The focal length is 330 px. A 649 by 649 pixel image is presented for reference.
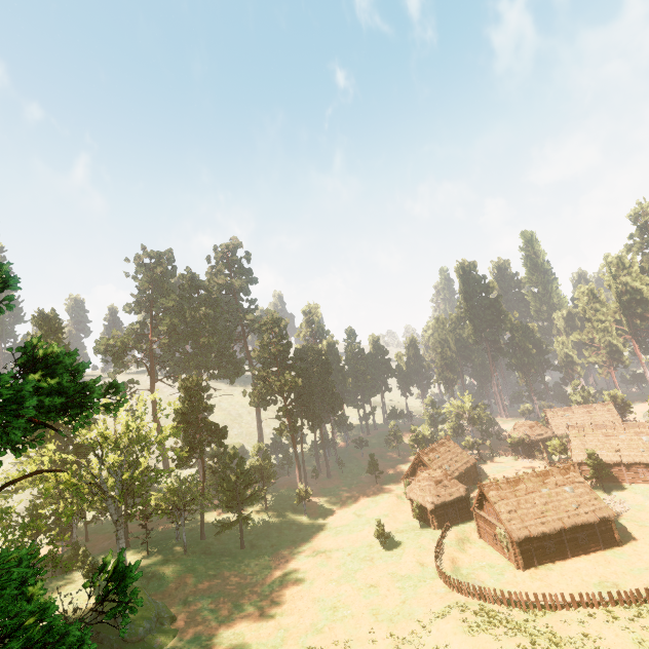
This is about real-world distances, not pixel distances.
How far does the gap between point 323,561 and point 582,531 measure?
30232mm

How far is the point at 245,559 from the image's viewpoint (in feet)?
147

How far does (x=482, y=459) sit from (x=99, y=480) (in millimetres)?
68745

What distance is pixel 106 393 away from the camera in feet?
42.5

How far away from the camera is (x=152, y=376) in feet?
215

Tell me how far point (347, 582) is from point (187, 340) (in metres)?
52.0

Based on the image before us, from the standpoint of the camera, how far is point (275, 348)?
66143 mm

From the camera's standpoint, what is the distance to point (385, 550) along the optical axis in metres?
42.0

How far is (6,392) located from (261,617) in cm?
3970

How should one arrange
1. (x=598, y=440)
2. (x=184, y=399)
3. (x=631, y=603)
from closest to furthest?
(x=631, y=603), (x=184, y=399), (x=598, y=440)

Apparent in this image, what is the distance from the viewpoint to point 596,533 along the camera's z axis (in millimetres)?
36901

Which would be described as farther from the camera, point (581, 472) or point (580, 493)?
point (581, 472)

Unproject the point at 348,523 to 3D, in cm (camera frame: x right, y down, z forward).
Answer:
(373, 3136, 5156)

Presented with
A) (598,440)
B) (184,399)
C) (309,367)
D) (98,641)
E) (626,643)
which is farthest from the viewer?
(309,367)

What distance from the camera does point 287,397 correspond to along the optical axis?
6509 cm

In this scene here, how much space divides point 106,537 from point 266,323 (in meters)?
45.6

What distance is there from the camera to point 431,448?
2370 inches

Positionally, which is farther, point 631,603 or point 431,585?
point 431,585

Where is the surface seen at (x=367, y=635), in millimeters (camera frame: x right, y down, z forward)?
(3666, 27074, 28534)

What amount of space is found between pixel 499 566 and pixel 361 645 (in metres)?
19.0

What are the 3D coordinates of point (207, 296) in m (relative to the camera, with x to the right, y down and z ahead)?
(-25.98, -6.01, 72.89)

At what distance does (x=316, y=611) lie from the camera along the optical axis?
1305 inches

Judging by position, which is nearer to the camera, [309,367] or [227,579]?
[227,579]
